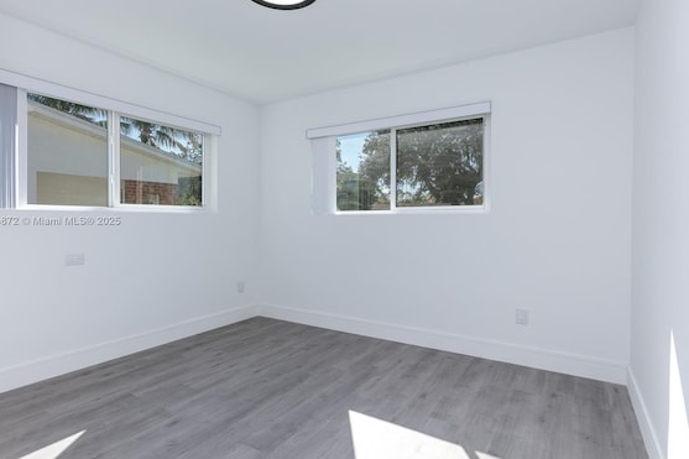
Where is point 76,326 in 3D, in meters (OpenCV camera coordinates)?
(-2.24, 0.80, 3.05)

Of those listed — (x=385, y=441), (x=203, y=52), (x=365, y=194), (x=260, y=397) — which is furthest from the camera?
(x=365, y=194)

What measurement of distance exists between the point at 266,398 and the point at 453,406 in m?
1.29

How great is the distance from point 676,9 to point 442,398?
8.24 feet

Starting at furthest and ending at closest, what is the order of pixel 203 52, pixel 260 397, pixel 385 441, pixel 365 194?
pixel 365 194 > pixel 203 52 > pixel 260 397 > pixel 385 441

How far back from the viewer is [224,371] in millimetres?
2988

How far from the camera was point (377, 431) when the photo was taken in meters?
2.12

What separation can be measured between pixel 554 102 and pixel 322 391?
2.98 metres

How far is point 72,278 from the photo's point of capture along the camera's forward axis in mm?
3024

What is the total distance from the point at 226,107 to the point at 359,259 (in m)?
2.45

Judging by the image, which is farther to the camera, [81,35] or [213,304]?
[213,304]

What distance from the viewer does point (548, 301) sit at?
2926mm

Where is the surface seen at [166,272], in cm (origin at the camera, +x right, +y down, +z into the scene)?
(-183, 44, 371)

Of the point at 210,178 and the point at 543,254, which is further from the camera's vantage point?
the point at 210,178

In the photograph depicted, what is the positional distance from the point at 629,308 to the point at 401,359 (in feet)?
6.08

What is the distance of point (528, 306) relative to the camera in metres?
3.01

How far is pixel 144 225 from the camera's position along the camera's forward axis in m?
3.52

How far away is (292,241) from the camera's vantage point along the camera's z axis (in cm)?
448

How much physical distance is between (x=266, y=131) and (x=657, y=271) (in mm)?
4234

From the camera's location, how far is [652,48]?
6.44 feet

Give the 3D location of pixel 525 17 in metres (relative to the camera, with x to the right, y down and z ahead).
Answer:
(1.33, -1.56, 2.51)

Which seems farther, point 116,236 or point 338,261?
point 338,261

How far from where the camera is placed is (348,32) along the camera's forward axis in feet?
9.10
